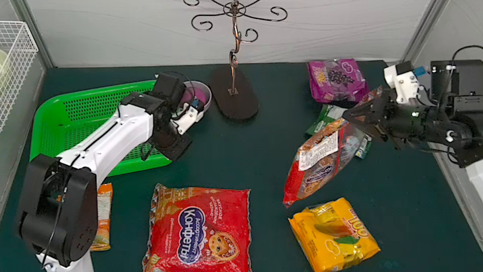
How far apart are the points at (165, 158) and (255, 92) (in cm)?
41.8
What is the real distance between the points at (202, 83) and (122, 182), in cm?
36.1
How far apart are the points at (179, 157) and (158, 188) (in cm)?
16.1
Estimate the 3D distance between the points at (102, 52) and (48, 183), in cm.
80.0
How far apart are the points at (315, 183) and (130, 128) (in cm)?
41.3
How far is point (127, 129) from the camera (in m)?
0.597
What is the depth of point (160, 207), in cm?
89.5
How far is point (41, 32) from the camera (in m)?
1.161
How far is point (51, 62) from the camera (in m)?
1.241
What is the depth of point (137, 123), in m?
0.624
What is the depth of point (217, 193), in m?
0.907
